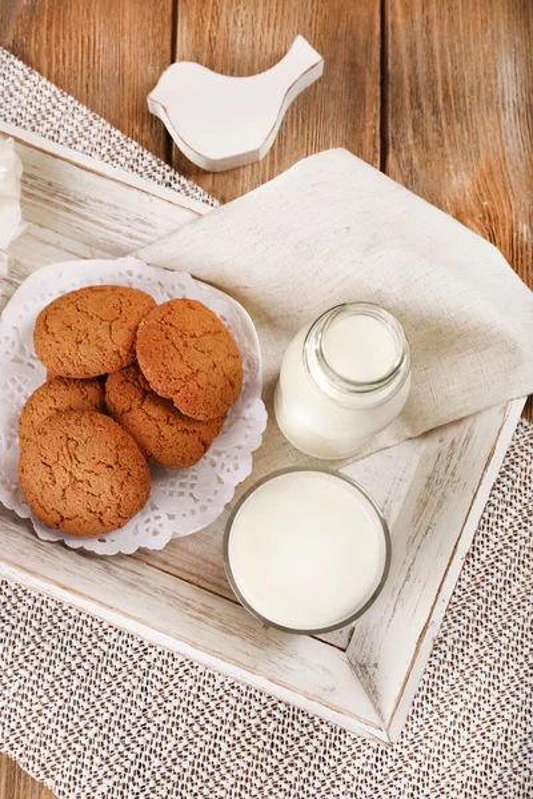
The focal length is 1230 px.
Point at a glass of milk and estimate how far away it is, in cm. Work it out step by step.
Pixel: (307, 550)
Endpoints: (229, 517), (383, 583)
Size in the image = √((383 - 229)² + (583 - 517)²) = 168 px
Actual size ≈ 8.5 cm
Depth = focal length × actual size / size in the image = 1230 × 8.5 / 168 = 62.2 cm
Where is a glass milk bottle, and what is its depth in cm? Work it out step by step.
Pixel: (343, 380)
Endpoints: (303, 452), (383, 309)
Size in the image = √((383 - 303)² + (452 - 309)²) = 164 px
Actual size ≈ 7.9 cm
Depth = focal length × actual size / size in the image = 1230 × 7.9 / 164 = 59.2 cm
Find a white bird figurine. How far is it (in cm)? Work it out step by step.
Pixel: (231, 107)
Endpoints: (167, 129), (321, 73)
Size in the image = √((321 - 167)² + (129 - 73)²) = 164 px
Actual size ≈ 9.3 cm
Depth = focal length × actual size / size in the image = 1230 × 9.3 / 164 = 69.8 cm
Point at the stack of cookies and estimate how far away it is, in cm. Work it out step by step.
Pixel: (120, 402)
Endpoints: (43, 520), (187, 301)
Size in the image = √((187 - 43)² + (520 - 301)²) = 262 px
Actual size ≈ 13.0 cm
Depth = focal length × actual size / size in the image = 1230 × 13.0 / 262 = 61.0 cm
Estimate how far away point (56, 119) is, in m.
0.681
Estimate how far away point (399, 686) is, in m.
0.596
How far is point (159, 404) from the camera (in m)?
0.611
